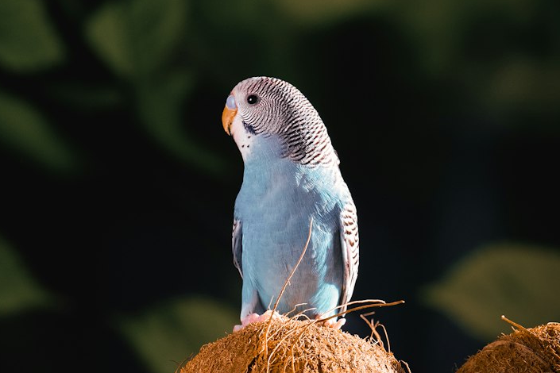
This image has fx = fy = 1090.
the blue budgerigar width, estimated ... 4.3 cm
